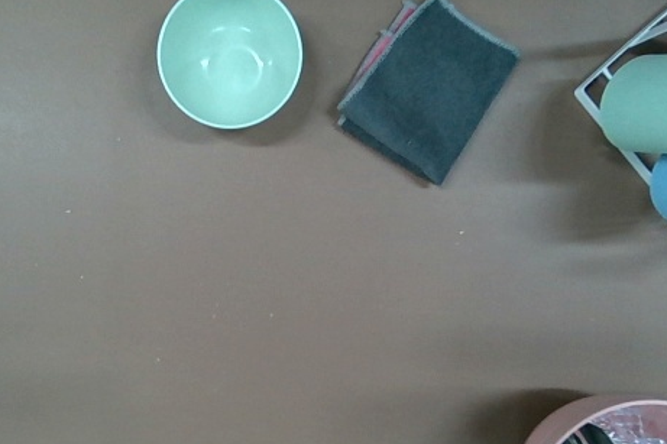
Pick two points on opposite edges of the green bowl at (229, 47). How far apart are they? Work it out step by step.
Physical size ~ 12.0 cm
Edge pixels: (158, 54), (301, 54)
Apparent size = 301 - 158 = 143 px
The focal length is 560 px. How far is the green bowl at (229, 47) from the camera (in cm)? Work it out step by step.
Distance = focal length * physical size / apparent size = 560 * 12.0 / 143 = 47.0 cm
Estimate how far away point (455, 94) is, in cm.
50.4
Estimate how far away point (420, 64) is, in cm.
50.0
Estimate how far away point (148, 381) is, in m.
0.548
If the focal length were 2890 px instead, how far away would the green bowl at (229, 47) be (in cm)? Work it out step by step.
Distance = focal length * physical size / apparent size = 2890 * 12.0 / 143 = 242.5 cm
